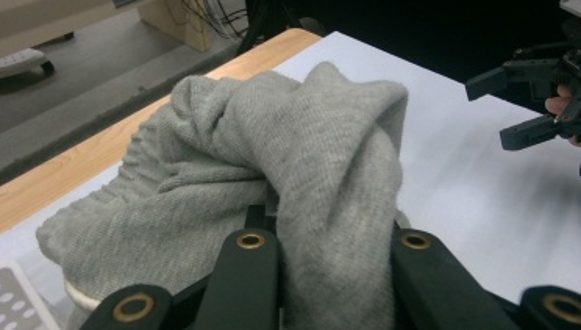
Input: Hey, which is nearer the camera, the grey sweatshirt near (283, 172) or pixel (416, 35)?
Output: The grey sweatshirt near (283, 172) is closer.
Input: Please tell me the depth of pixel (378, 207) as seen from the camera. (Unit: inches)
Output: The depth is 3.0 in.
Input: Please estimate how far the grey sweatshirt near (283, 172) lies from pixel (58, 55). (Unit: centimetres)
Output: Estimated: 218.9 cm.
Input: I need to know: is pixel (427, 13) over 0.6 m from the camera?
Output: Yes
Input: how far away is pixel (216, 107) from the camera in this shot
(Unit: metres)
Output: 0.117 m or so.
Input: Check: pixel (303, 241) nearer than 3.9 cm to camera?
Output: No
